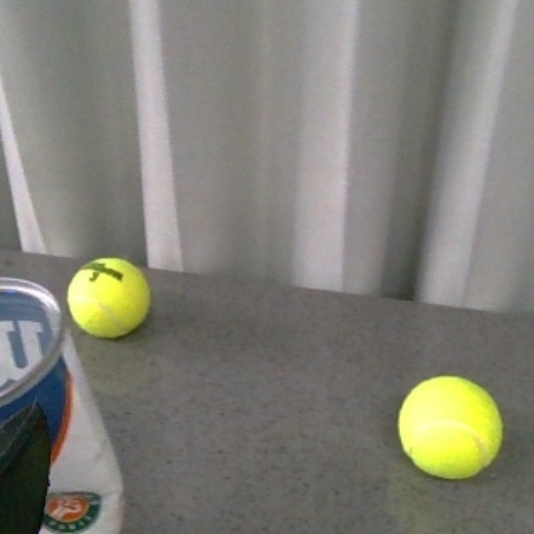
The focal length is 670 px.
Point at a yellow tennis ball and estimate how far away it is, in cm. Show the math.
Location: (450, 418)
Opposite edges: (398, 428), (501, 428)
Size in the image = 501 − 398 = 103 px
True size ≈ 6.6 cm
Distance from the camera = focal length × true size / size in the image = 670 × 6.6 / 103 = 42.9 cm
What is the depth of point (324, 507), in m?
0.44
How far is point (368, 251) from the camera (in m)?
0.64
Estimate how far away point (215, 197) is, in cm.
65.1
